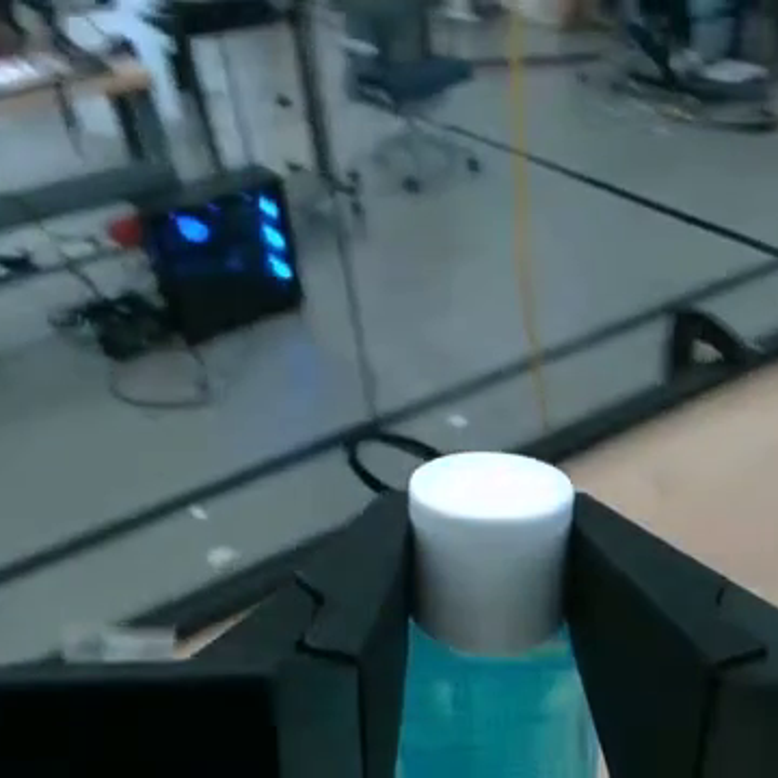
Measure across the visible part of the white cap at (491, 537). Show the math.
Actual size ≈ 2.9 cm
Opposite edges: (491, 452), (491, 655)
Size in the image = 655 - 452 = 203 px
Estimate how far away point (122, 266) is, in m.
2.661
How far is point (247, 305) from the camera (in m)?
2.430
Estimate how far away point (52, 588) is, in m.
1.543
